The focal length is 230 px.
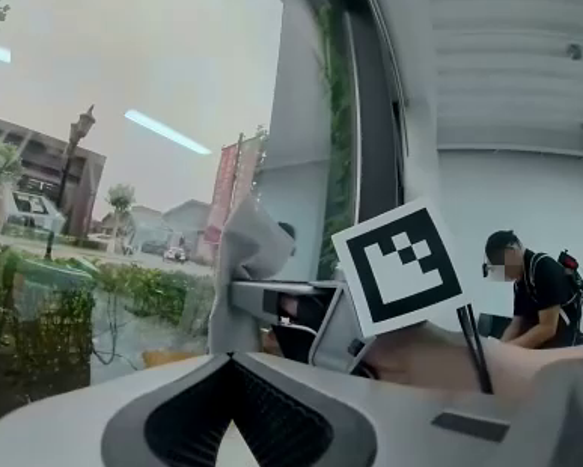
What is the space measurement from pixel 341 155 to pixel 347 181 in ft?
0.320

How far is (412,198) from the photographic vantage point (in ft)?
5.259

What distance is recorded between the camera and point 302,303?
0.566ft

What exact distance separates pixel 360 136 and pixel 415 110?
4.160 ft

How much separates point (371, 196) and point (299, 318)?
2.260 ft

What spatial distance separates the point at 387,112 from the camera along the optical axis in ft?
2.721

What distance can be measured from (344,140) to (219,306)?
0.787 meters

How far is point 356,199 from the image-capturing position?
780 millimetres

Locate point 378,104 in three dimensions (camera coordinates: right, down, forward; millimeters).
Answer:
(354, -487, 834)

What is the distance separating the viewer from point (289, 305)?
17.7 cm

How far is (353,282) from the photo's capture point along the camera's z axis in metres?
0.135

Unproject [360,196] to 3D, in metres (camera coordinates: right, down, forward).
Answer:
(0.234, -0.123, 0.782)

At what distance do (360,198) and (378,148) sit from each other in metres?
0.202

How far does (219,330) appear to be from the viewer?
7.79 inches

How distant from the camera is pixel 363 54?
88.1 cm

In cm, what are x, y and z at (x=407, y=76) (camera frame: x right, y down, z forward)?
(87.9, -109.5, 145.1)

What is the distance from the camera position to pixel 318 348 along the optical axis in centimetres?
14.3
